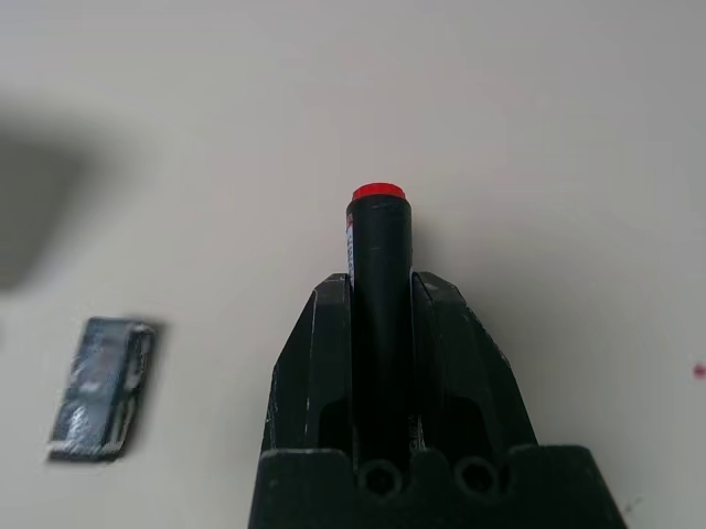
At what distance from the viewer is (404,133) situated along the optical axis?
0.183 m

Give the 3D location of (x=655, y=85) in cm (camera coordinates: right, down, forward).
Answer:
(14.5, -8.4, 19.9)

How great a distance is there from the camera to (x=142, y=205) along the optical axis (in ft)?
0.547

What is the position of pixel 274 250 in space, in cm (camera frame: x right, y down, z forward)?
(-2.7, -0.5, 16.2)

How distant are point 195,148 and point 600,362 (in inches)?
6.91

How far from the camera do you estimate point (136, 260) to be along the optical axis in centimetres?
15.9

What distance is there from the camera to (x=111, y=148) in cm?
17.5

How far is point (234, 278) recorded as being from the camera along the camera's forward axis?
0.520ft

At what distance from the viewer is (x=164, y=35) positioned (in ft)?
0.644

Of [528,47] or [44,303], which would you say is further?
[528,47]

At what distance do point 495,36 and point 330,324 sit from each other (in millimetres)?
182

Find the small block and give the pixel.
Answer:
[105, 387]

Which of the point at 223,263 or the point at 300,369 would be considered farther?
the point at 223,263

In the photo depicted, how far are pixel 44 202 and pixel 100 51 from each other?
0.252 feet

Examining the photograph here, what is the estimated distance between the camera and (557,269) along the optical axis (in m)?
0.165

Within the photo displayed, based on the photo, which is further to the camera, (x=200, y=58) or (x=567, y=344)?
(x=200, y=58)

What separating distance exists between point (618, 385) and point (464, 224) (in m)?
0.079

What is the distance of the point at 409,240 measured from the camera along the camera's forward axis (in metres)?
0.123

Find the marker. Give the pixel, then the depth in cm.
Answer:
[378, 266], 11.6 cm
